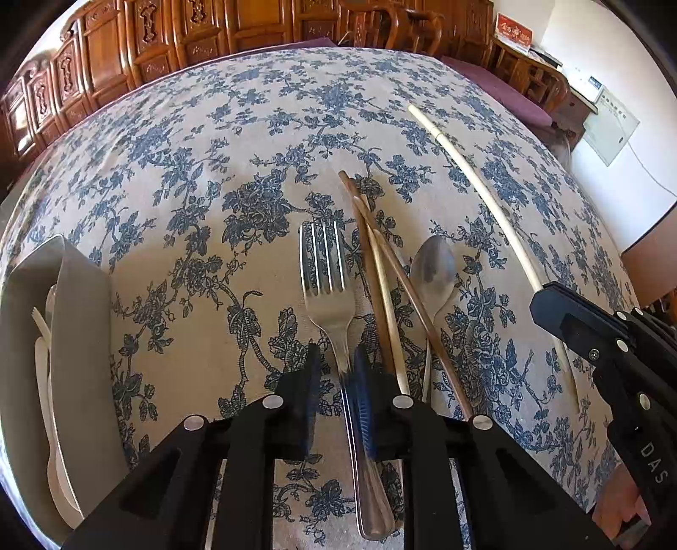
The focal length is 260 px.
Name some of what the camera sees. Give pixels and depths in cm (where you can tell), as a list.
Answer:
- brown chopsticks (372,270): 14.9 cm
- steel fork (328,296): 14.1 cm
- metal spoon (433,271): 14.8 cm
- grey utensil tray (81,330)

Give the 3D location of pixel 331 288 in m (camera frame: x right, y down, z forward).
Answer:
(-0.004, 0.000, 0.143)

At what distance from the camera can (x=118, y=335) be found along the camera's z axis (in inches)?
4.81

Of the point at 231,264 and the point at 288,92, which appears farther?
the point at 288,92

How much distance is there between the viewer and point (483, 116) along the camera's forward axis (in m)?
0.271

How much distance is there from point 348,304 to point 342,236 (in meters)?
0.046

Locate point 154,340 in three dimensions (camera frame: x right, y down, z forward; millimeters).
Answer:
(-109, 31, 124)

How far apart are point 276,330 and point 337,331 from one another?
0.107 feet

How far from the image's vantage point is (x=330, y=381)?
12.4 centimetres

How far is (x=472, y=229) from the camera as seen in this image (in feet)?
0.564

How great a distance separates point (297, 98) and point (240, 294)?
0.243m

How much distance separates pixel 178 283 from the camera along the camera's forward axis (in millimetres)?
140

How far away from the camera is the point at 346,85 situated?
26.5cm

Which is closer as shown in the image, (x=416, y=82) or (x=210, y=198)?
(x=210, y=198)

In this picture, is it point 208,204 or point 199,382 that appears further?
point 208,204

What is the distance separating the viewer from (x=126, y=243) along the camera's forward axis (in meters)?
0.149

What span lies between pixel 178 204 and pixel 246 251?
0.080 meters

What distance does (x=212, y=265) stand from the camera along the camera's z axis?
14.7cm
